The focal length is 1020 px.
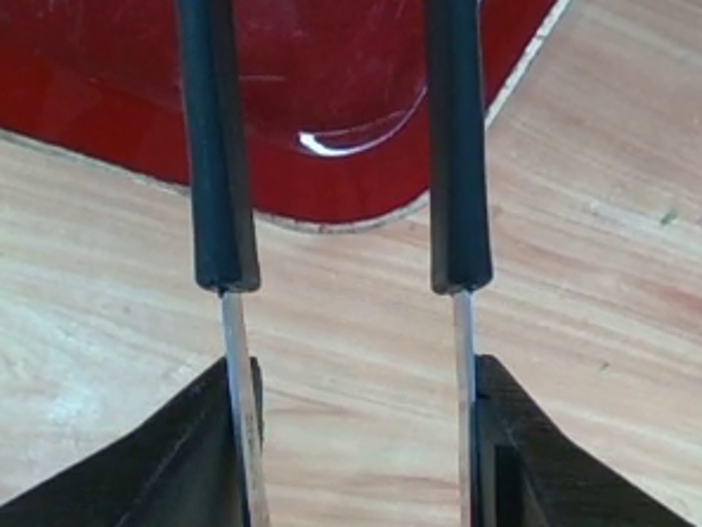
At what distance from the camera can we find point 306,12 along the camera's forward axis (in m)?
0.212

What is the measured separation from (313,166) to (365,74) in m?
0.024

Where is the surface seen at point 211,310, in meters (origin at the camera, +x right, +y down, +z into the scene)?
(-0.036, 0.012, 0.264)

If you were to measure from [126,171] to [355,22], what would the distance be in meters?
0.057

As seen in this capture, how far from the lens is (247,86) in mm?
221

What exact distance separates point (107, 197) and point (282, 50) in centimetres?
5.6

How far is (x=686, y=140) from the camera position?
0.244 meters

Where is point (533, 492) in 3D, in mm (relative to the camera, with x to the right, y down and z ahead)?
(16, 20, 90)

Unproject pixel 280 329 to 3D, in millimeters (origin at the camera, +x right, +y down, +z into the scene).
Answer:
(-18, 17, 271)

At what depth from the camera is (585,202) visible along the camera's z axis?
0.253m

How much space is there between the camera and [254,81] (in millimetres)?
221

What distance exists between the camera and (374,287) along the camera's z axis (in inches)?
10.41

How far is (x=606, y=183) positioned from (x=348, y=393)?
9.4cm

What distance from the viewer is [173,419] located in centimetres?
11.7

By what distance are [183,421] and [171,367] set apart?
0.164 metres

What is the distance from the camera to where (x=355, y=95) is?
0.226m

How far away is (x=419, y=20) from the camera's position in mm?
215

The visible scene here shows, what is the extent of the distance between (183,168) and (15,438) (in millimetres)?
116
